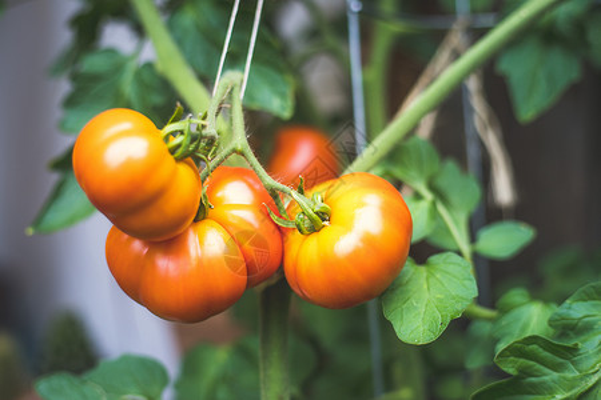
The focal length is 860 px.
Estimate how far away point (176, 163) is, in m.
0.405
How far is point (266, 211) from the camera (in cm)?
43.8
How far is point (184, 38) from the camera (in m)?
0.670
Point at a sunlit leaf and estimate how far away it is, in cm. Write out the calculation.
Position in the image: (429, 298)
Edges: (394, 328), (469, 263)
Size in pixels = √((469 − 394)² + (328 − 263)²) = 99 px
Real size ≈ 5.4 cm
Distance = focal length × real size ÷ size in pixels = 860 × 5.4 ÷ 99 = 46.9 cm
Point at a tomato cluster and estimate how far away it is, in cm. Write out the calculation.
Position in the image: (234, 222)
Edges: (87, 195), (408, 251)
Size in pixels = √((408 − 87)² + (251 − 195)²) = 326 px
Real size ≈ 16.1 cm
Distance = focal length × real size ÷ size in pixels = 860 × 16.1 ÷ 326 = 42.5 cm
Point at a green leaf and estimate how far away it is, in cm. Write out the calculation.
Position in the image: (115, 90)
Edges: (67, 96), (167, 86)
Size in pixels = √((167 − 67)² + (96 − 86)²) = 100 px
Real size ≈ 7.7 cm
Distance = focal length × real size ÷ size in pixels = 860 × 7.7 ÷ 100 = 66.2 cm
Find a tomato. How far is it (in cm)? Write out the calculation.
Position in the image: (203, 254)
Edges: (130, 296), (273, 206)
Size in pixels = √((273 − 130)² + (296 − 206)²) = 169 px
Real size ≈ 8.4 cm
Distance = focal length × real size ÷ size in pixels = 860 × 8.4 ÷ 169 = 42.7 cm
